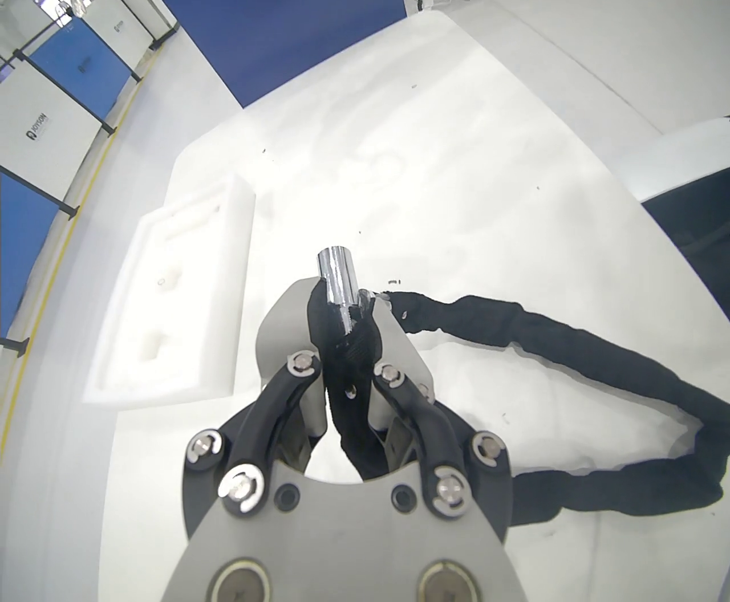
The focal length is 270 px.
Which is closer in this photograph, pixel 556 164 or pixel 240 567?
pixel 240 567

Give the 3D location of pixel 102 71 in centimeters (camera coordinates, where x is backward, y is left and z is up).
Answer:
(-317.4, 322.6, 307.2)

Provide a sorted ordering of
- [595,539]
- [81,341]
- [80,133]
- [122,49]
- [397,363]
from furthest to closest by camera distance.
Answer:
[122,49] → [80,133] → [81,341] → [595,539] → [397,363]

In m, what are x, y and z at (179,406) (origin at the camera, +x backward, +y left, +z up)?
(-0.301, 0.192, -0.114)

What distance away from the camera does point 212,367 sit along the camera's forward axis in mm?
265

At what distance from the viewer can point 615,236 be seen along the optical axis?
0.201 meters

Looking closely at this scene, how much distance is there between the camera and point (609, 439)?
0.518 ft

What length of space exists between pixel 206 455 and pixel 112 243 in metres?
2.580

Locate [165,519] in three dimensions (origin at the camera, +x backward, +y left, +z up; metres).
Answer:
(-0.253, 0.182, -0.212)

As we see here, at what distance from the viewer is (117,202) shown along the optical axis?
2.200 metres

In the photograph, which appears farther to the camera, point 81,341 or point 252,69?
point 81,341

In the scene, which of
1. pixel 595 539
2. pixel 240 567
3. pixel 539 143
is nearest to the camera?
pixel 240 567

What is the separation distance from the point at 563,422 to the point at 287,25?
2.420ft

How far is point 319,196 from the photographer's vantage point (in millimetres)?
353

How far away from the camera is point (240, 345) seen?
0.303 metres

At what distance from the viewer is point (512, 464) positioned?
173 millimetres

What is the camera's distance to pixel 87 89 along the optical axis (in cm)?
294.2

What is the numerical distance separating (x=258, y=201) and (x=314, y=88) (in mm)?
256

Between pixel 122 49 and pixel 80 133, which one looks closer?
pixel 80 133

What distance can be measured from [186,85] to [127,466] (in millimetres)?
3752

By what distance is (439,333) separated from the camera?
0.740ft

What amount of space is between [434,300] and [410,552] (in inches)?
8.10

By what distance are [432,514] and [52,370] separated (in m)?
2.514
